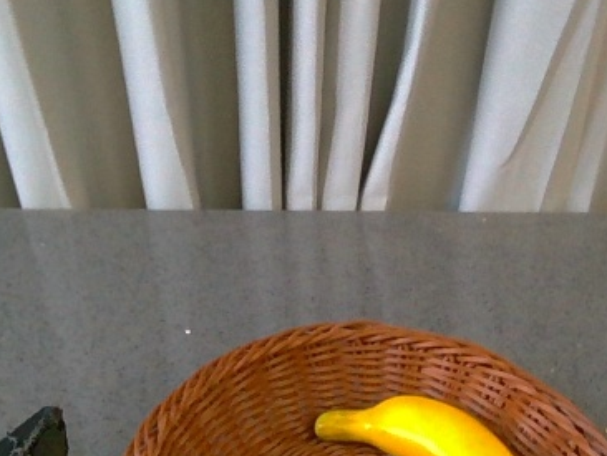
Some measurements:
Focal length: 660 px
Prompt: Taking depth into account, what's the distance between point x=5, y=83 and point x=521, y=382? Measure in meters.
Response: 0.530 m

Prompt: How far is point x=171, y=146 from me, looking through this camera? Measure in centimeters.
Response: 65.9 cm

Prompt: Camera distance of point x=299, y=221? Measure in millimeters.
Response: 672 mm

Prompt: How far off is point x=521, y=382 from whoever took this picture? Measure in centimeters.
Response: 35.3 cm

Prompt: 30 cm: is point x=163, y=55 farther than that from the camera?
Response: yes

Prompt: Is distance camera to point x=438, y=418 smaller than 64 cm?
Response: yes

